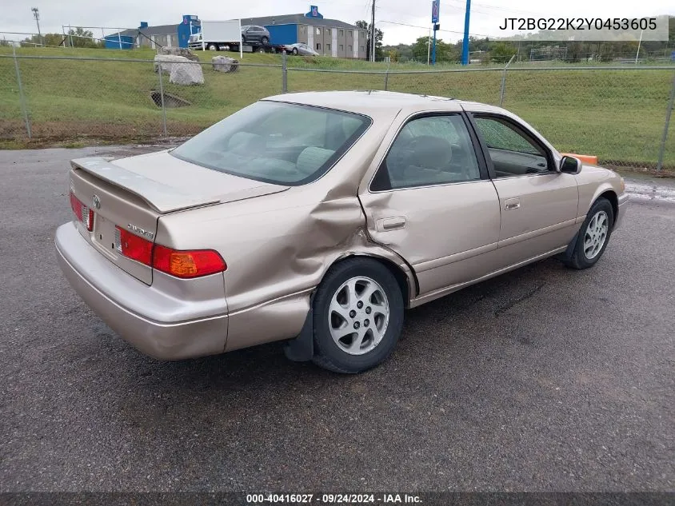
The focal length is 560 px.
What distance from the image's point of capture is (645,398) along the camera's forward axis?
9.79ft

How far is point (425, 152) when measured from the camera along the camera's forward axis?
3.50m

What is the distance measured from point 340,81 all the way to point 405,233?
76.9 ft

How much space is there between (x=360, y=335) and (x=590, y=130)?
43.7 ft

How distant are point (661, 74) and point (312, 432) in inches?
904

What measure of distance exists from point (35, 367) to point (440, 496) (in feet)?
7.53

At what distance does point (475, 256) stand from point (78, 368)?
2.49m

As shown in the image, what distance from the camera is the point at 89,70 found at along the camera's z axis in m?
22.6

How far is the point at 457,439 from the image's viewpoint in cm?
261

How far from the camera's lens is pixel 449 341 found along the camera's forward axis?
3.60 metres

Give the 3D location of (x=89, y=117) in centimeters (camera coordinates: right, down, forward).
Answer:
(-691, -378, 1561)

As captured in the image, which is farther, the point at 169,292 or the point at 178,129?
the point at 178,129

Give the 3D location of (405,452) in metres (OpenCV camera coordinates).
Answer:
(0.31, 0.90, 2.52)

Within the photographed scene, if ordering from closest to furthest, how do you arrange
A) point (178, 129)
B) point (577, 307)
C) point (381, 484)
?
1. point (381, 484)
2. point (577, 307)
3. point (178, 129)

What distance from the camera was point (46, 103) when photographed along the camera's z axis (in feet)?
56.0

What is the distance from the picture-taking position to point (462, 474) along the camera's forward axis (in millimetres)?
2392

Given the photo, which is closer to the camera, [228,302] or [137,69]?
[228,302]

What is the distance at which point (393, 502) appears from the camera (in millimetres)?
2238

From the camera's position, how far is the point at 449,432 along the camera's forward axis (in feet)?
8.73

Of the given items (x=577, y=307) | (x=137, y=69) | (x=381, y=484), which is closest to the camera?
(x=381, y=484)

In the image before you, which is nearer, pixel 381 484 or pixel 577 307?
pixel 381 484

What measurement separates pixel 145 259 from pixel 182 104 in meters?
19.2

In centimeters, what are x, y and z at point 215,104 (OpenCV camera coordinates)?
(-456, -556, 2088)
